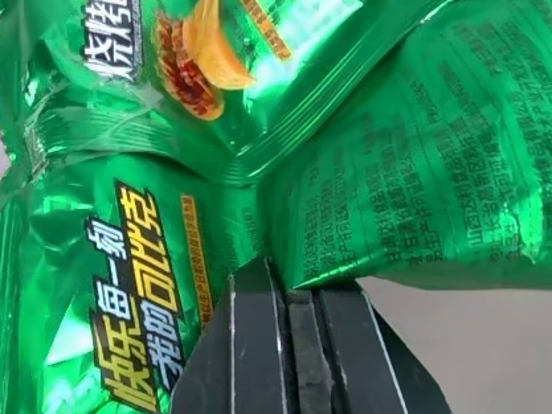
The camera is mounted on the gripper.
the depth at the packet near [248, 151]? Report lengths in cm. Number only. 12
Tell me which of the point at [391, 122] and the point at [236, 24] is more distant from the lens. point at [236, 24]
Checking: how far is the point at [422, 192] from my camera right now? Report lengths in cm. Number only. 8
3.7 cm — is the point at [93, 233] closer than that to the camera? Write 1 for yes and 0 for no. 0
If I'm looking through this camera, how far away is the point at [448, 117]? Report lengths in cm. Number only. 8
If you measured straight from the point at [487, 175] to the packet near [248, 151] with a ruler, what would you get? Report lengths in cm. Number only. 6
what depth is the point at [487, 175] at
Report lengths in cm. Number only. 8
